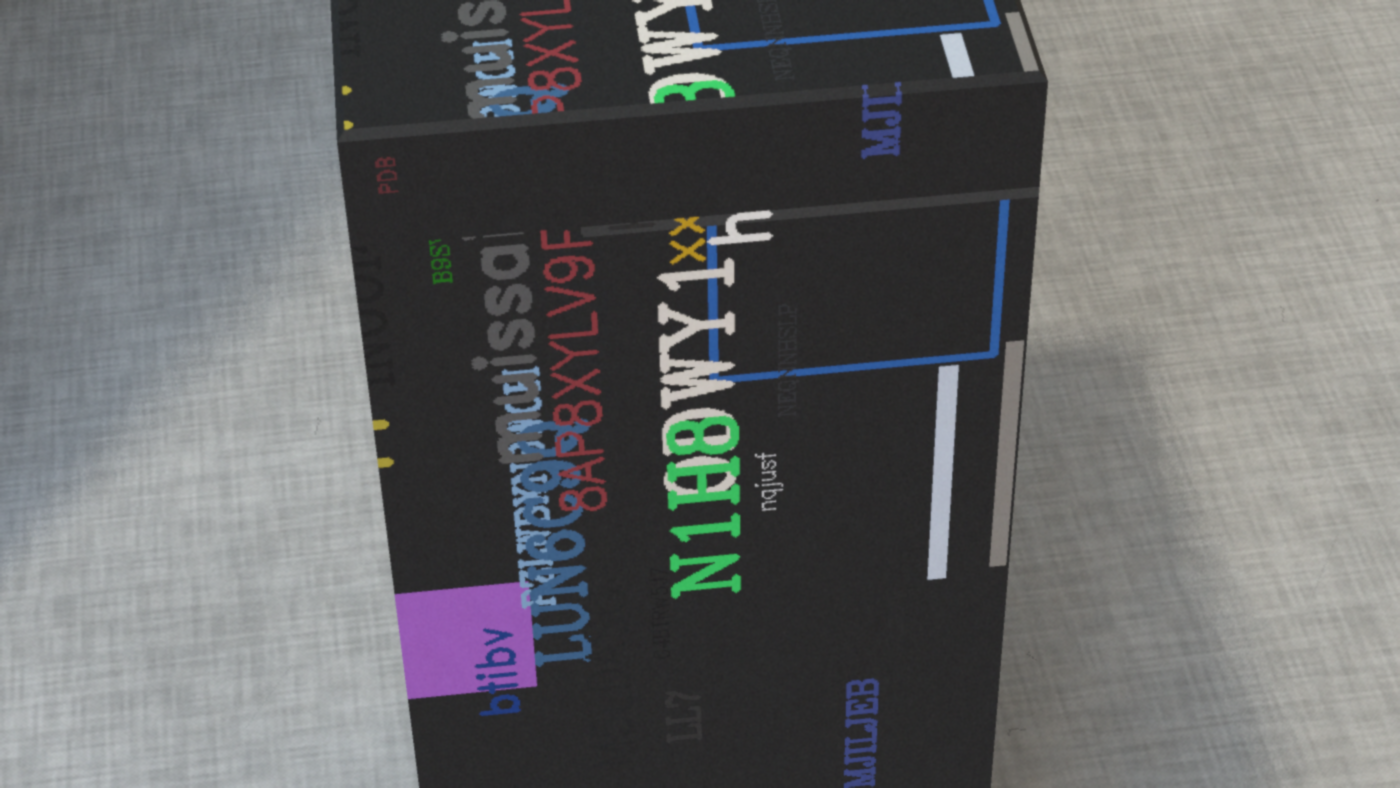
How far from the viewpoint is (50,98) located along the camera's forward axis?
0.57m

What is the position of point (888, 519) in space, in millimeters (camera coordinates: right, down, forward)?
(20, 13, 310)

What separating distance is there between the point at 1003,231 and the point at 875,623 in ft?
0.18

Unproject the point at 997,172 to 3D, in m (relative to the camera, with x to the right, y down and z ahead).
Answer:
(0.028, -0.021, 0.279)

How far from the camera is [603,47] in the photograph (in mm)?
276

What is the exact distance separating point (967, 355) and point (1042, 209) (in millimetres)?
252

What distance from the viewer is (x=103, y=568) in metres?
0.48

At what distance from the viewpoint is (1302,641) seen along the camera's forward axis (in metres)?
0.46

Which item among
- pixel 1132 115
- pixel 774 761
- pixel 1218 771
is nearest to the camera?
pixel 774 761

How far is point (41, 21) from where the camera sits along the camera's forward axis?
590mm

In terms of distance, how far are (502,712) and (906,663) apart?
45 mm

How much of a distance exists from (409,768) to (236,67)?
184mm

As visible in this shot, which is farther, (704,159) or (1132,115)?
(1132,115)

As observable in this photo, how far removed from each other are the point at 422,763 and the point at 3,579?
172 millimetres

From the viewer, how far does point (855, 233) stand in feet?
0.93

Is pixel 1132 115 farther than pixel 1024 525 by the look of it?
Yes

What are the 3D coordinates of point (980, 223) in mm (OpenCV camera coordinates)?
(27, -16, 283)

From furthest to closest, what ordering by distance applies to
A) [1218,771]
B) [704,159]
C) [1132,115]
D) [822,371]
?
[1132,115] → [1218,771] → [822,371] → [704,159]

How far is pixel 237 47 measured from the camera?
58.3 cm

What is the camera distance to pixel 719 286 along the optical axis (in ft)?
0.94

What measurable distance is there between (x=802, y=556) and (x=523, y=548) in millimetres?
30

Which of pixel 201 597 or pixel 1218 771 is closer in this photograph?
pixel 1218 771

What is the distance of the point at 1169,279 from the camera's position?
0.53m
